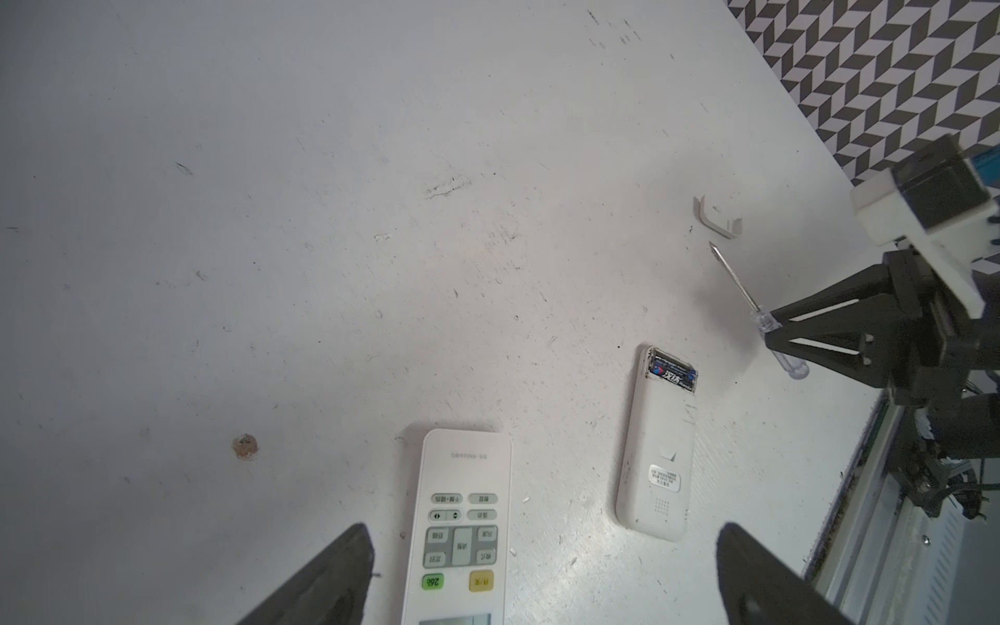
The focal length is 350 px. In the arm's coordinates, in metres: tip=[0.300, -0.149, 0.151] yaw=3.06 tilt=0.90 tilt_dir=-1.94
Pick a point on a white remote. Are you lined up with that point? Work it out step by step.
White remote: at (456, 571)
Spot straight below the gripper: (464, 517)
Offset right in the picture ≈ -0.003 m
Offset up in the picture ≈ -0.025 m
Picture right, in the arm's axes = (cos(yaw), sin(yaw)) = (cos(3.06), sin(3.06)) = (-0.997, 0.082)
Picture up, in the arm's axes = (-sin(yaw), cos(yaw)) = (-0.082, -0.997)
Move = offset right × picture right + offset up × picture up = -0.003 × (-0.997, 0.082) + (-0.025) × (-0.082, -0.997) = (0.005, 0.025) m
Goal = tip + move = (0.300, -0.149) + (0.005, 0.025) = (0.305, -0.124) m
Length of the move = √(0.005² + 0.025²) = 0.025 m
Lined up (within 0.02 m)? 0.025 ≥ 0.02, so no
